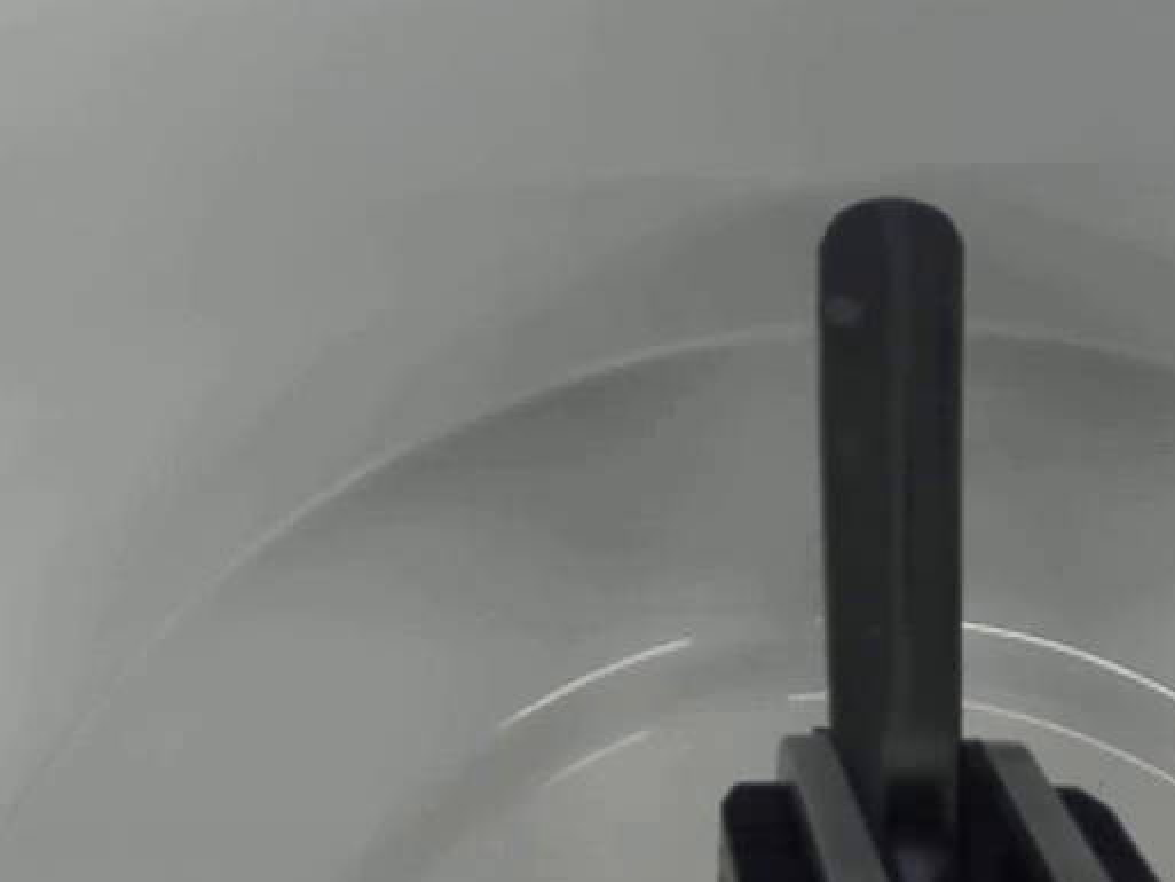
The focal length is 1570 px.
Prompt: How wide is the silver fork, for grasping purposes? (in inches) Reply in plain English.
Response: 0.6 inches

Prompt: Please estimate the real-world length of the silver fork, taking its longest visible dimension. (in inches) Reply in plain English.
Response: I'd put the silver fork at 2.5 inches.

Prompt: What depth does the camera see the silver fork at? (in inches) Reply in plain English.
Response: 6.5 inches.

